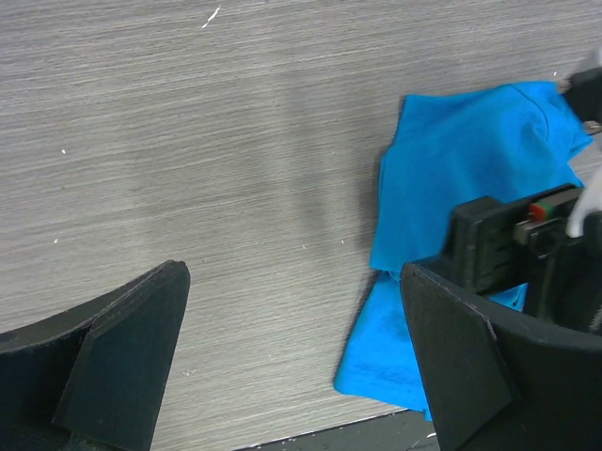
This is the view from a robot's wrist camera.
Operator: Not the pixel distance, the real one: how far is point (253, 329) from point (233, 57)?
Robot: Approximately 9 inches
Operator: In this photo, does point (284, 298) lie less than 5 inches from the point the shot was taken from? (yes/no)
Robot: No
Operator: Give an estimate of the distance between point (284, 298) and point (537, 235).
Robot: Approximately 8 inches
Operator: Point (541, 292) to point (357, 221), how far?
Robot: Approximately 7 inches
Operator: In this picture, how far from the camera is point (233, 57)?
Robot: Approximately 12 inches
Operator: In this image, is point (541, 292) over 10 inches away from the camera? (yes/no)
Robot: No
